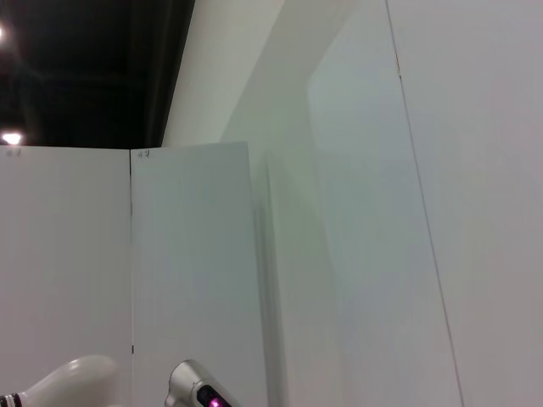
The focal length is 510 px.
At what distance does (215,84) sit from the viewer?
1.998 metres

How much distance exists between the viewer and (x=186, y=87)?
2605 millimetres

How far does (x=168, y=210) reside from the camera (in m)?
1.497

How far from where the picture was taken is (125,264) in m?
1.449

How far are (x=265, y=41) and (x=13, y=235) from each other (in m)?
0.869

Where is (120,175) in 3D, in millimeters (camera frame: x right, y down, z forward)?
(-461, -87, 1525)

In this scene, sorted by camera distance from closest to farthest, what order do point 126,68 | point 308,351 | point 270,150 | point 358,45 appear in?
point 358,45 < point 308,351 < point 270,150 < point 126,68

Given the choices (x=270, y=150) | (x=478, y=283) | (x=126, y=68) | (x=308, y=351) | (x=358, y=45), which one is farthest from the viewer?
(x=126, y=68)

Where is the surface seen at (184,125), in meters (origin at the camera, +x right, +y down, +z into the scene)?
(-0.485, -0.422, 2.700)

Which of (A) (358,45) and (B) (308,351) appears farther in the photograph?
(B) (308,351)

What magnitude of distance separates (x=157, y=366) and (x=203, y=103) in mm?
1219

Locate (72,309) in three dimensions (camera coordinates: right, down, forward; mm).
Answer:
(-553, 283, 1402)

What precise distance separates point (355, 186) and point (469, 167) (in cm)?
30.7

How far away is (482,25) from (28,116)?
4.216m

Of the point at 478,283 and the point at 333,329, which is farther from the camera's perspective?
the point at 333,329

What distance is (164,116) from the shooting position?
3.254 metres

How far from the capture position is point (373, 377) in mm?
885

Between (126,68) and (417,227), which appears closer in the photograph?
(417,227)

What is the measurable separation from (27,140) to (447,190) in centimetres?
439.2

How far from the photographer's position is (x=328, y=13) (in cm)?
98.9

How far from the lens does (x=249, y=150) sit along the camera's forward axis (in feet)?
5.232

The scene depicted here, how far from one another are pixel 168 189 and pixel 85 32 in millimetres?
2091

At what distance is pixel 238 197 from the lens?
1.513m
